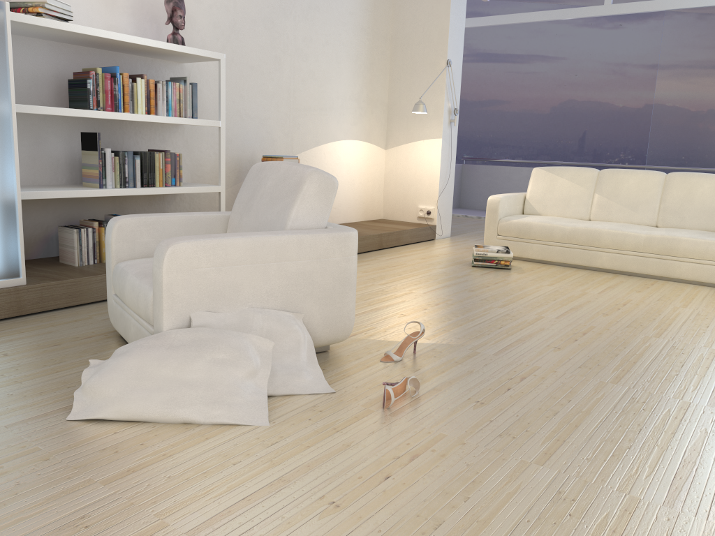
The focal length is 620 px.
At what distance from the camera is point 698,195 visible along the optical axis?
207 inches

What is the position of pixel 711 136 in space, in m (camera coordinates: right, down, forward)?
(4.21, -1.57, 7.37)

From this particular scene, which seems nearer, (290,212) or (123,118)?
(290,212)

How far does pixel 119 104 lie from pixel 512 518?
336cm

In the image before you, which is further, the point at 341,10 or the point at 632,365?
the point at 341,10

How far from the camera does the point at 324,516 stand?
1.59 metres

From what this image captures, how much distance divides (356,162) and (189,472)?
16.8 ft

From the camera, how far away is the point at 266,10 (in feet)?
17.2

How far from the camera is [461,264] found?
5339 millimetres

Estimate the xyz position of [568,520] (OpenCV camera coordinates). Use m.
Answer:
(0.55, 0.66, 1.61)

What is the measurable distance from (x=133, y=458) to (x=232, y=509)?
417 millimetres

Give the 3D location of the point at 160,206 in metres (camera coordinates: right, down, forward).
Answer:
(-1.48, -0.46, 4.66)

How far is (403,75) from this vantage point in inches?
266

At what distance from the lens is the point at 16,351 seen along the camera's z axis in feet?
8.90

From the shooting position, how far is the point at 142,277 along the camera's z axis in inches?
101

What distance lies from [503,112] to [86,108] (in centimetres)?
1055

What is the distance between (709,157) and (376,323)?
235 inches

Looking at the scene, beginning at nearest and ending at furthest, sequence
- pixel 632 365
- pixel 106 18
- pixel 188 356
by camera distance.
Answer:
pixel 188 356, pixel 632 365, pixel 106 18

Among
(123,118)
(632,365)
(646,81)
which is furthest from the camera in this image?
(646,81)

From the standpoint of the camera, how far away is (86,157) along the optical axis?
3860mm

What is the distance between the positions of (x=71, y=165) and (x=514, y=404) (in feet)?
10.6

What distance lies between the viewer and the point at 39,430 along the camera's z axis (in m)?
1.99

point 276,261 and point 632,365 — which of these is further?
point 632,365
